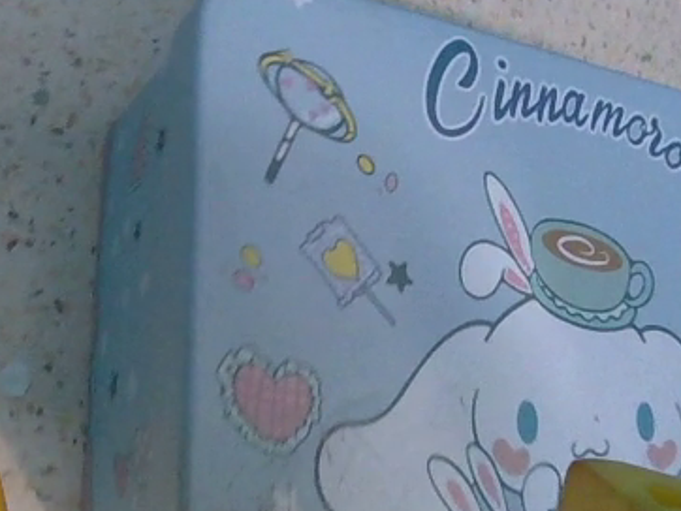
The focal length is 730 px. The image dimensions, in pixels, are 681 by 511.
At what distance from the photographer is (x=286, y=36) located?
134 mm

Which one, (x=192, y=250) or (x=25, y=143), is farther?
(x=25, y=143)

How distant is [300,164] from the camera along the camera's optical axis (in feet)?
0.431

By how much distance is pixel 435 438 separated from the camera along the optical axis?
0.137m

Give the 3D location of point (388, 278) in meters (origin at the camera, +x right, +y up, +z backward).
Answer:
(0.009, -0.004, -0.137)

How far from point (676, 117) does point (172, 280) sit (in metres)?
0.140

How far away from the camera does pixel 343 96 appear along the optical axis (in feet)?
0.456

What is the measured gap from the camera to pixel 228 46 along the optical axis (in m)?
0.127

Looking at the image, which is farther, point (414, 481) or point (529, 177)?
point (529, 177)

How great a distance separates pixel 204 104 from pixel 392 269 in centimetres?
4.6

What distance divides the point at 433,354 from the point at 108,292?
7.7cm

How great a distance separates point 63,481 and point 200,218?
0.089m

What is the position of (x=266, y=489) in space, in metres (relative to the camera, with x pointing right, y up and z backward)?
(-0.012, -0.037, -0.117)

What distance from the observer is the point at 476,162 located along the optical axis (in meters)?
0.154

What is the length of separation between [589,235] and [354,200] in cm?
6.2

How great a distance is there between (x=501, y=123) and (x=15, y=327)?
121mm

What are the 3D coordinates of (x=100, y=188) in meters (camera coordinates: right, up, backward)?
(-0.062, 0.017, -0.185)

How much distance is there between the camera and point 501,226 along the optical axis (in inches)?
6.11

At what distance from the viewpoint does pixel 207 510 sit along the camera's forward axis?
0.366 feet

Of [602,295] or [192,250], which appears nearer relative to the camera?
[192,250]

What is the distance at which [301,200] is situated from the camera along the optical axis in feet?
0.427
